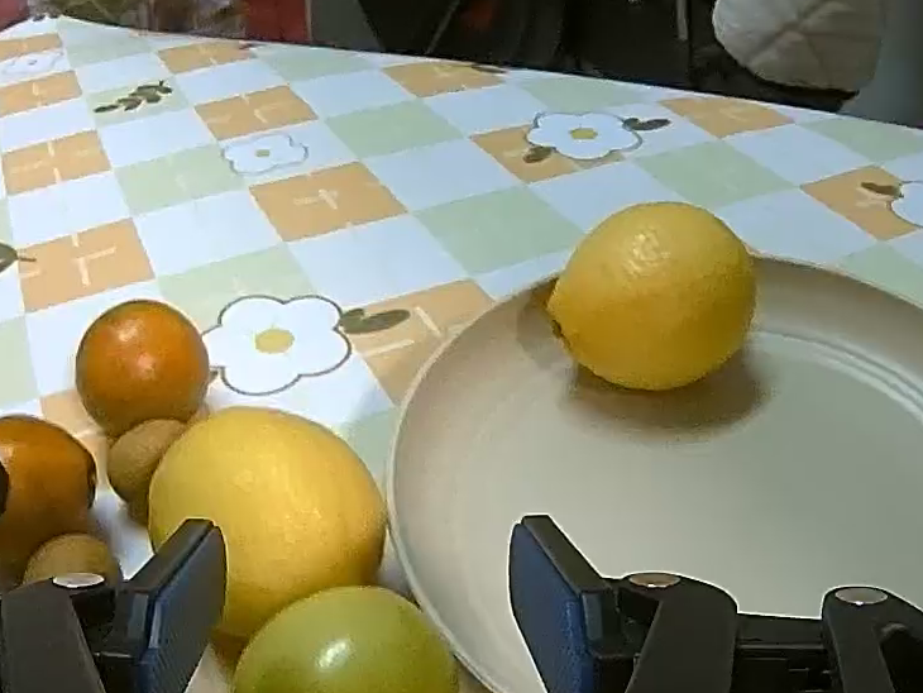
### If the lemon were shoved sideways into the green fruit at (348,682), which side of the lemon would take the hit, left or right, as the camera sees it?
left

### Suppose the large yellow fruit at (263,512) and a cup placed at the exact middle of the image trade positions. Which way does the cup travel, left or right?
left

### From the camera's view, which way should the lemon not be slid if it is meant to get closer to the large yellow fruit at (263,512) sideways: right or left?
right

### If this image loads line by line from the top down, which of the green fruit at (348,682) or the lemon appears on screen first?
the lemon

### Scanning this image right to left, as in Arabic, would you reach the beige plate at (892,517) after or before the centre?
before

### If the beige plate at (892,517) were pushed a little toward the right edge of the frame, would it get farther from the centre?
yes

